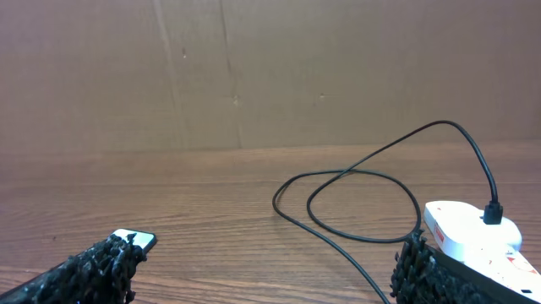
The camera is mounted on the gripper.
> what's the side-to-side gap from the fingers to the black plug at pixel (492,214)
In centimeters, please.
Around 22.4 centimeters to the right.
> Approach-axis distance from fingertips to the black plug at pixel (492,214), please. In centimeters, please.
15.1 centimeters forward.
